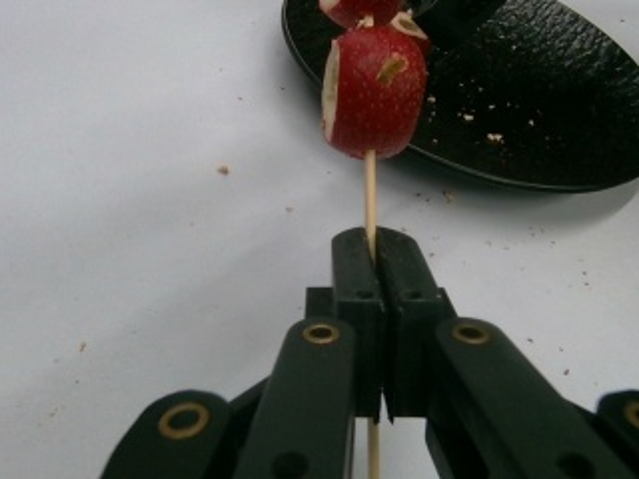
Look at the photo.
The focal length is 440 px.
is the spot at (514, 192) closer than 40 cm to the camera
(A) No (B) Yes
(B) Yes
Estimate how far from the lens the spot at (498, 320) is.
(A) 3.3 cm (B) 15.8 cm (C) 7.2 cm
(B) 15.8 cm
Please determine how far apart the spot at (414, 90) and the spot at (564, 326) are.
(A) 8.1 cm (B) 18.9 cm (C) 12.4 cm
(C) 12.4 cm
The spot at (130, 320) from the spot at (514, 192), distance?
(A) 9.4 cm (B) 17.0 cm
(B) 17.0 cm
